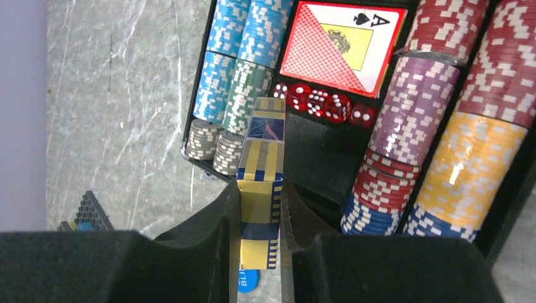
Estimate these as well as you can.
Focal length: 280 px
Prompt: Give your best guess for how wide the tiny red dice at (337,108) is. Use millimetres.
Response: 22 millimeters

